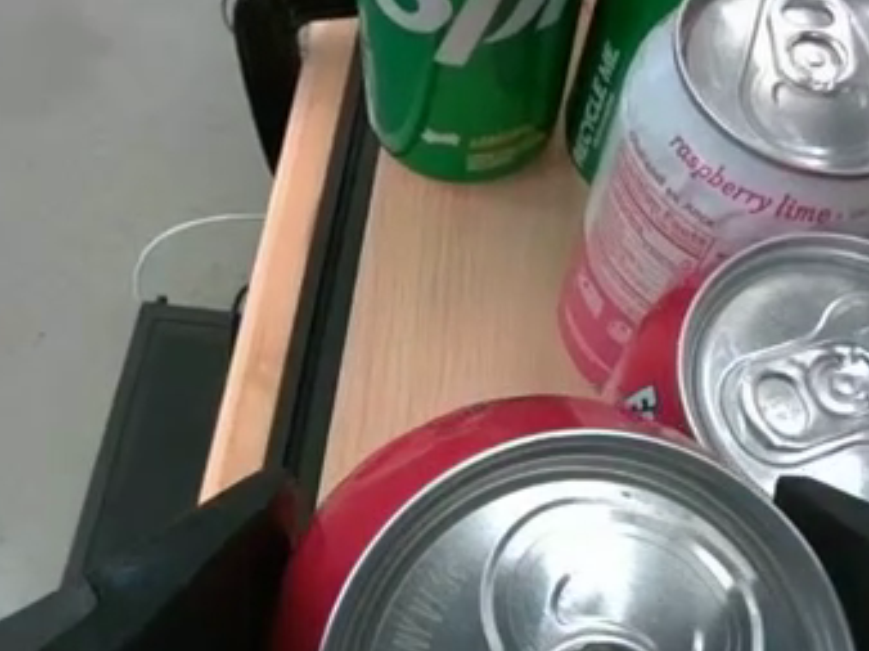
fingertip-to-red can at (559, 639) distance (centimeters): 3.3
